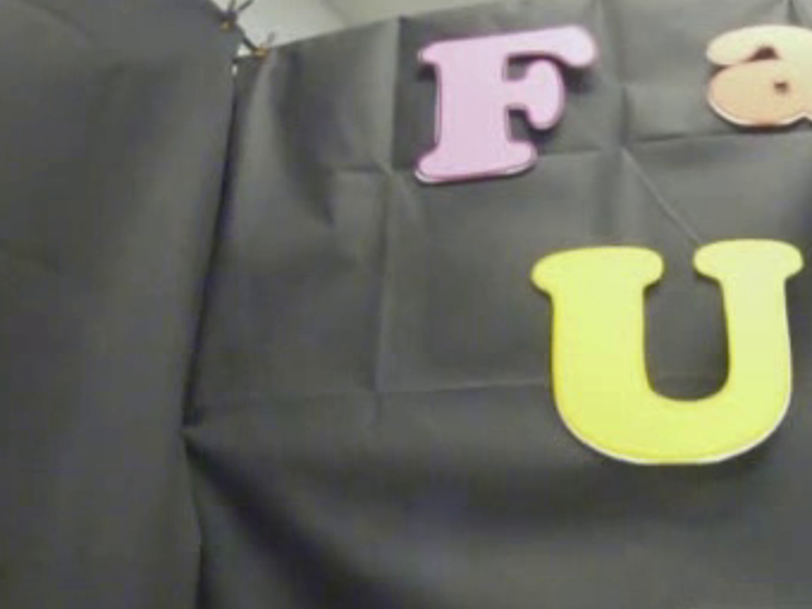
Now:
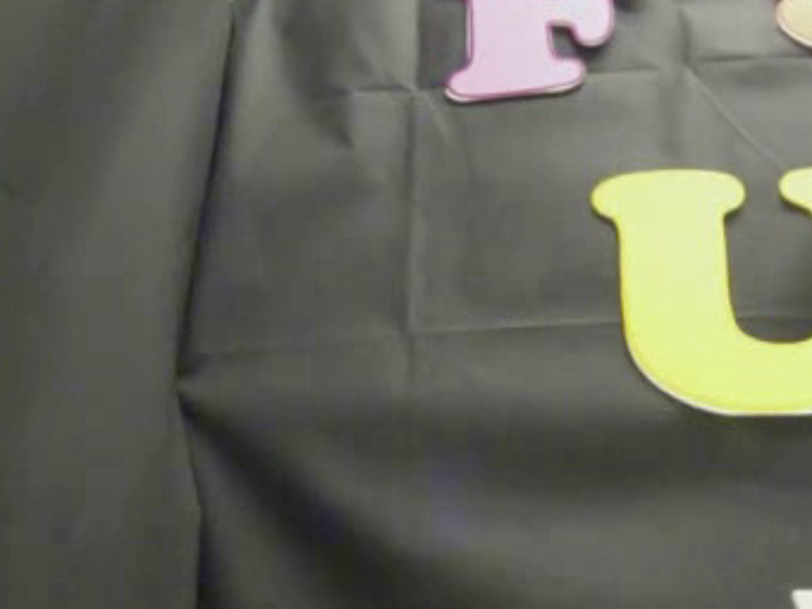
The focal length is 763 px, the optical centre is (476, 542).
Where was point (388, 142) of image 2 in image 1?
[364, 219]
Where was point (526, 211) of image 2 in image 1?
[479, 282]
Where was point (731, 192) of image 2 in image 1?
[652, 266]
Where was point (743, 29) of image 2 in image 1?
[678, 108]
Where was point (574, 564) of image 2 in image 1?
[507, 587]
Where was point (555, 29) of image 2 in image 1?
[511, 112]
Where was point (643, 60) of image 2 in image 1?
[587, 141]
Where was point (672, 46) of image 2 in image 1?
[613, 125]
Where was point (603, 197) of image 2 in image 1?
[541, 272]
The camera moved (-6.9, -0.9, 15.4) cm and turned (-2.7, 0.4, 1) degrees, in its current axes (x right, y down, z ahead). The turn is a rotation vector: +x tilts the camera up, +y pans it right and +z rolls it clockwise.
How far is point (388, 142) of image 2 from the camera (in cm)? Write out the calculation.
Match in image 1: (364, 219)
Lens distortion: too large to triangulate
Estimated depth ≈ 82.6 cm
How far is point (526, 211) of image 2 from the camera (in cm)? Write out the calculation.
Match in image 1: (479, 282)
Lens distortion: too large to triangulate
Estimated depth ≈ 79.5 cm
